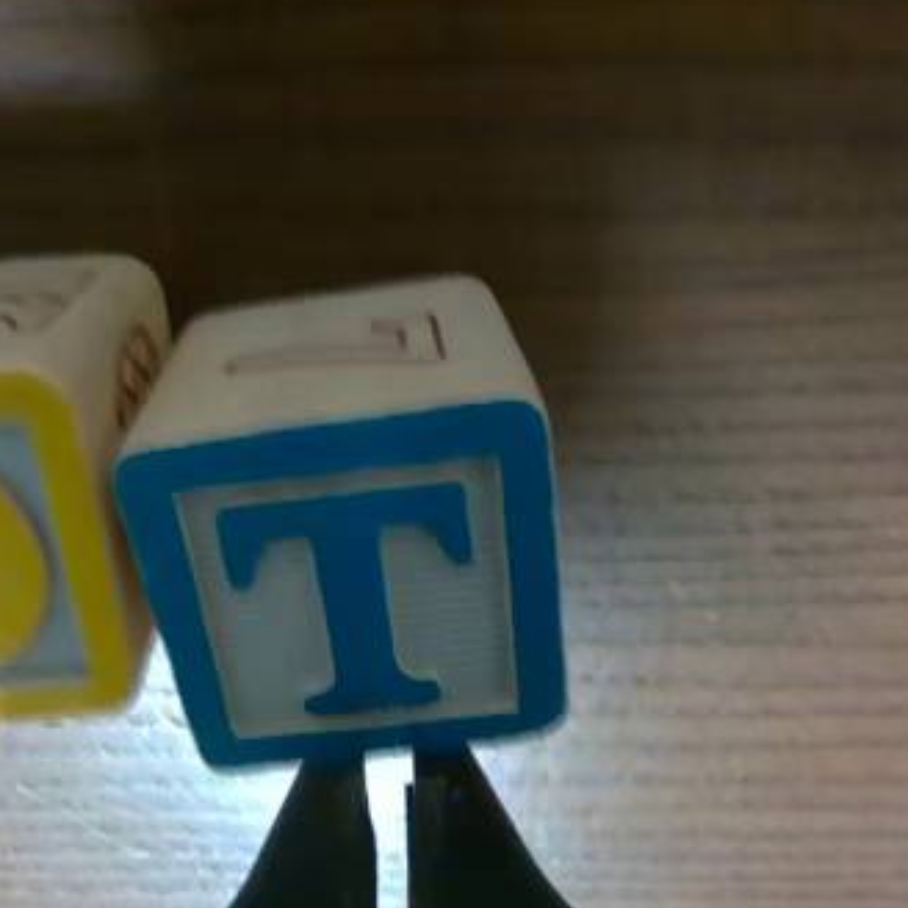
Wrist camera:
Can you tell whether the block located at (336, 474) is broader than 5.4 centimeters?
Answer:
No.
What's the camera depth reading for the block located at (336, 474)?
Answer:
About 6.0 centimeters.
